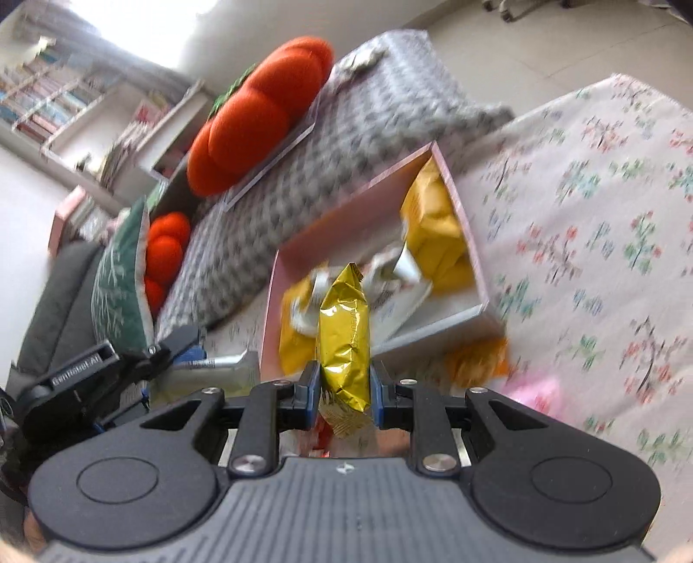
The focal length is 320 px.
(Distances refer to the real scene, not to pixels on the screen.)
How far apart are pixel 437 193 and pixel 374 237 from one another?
0.12 m

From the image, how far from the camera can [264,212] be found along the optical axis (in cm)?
45.5

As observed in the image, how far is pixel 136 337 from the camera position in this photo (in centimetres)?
58.8

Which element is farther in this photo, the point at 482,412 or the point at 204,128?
the point at 204,128

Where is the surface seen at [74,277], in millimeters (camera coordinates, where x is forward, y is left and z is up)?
(813, 919, 60)

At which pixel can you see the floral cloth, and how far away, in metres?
[607, 216], 0.184 metres

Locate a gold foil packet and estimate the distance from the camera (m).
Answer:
[344, 333], 0.136 m

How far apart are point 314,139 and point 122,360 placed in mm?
408

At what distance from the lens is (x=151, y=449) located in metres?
0.05

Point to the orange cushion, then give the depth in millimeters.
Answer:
[256, 116], 410 millimeters

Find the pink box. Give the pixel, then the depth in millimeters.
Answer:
(364, 216), 368 millimeters

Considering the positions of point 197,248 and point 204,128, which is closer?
point 204,128

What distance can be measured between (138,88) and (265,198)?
210.3 cm

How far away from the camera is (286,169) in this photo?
1.528 ft

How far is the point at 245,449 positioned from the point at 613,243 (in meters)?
0.26

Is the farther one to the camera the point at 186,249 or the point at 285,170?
the point at 186,249

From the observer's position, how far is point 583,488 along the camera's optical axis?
4.0cm

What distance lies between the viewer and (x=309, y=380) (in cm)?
10.9

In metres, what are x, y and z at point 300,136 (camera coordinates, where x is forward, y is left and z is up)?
(0.462, 0.068, 0.250)

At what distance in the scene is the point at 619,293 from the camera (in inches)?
6.31

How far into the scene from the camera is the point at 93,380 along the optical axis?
136 mm
